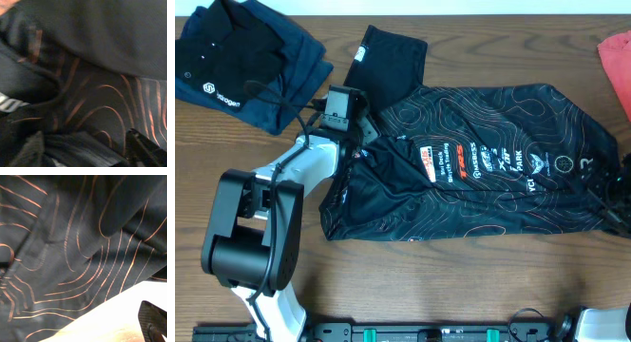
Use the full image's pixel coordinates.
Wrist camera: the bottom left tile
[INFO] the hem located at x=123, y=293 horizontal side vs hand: right
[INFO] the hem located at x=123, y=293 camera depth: 14.9 cm
